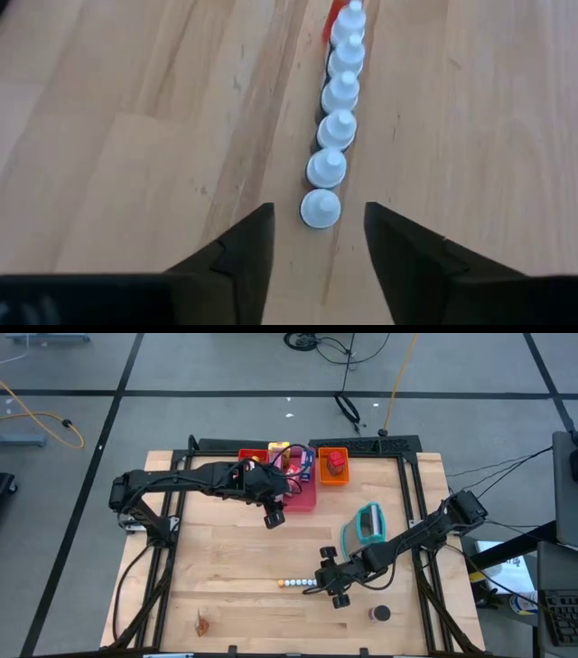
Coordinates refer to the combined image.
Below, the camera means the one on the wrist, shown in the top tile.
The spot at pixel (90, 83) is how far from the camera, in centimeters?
17.3 cm.
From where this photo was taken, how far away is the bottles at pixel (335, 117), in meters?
0.130 m.
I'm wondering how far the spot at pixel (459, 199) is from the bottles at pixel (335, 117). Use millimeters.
94 mm.
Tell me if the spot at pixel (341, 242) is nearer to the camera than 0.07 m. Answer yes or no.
No.
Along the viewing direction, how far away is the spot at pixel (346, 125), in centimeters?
12.9 cm.
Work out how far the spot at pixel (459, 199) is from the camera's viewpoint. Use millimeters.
167 mm.
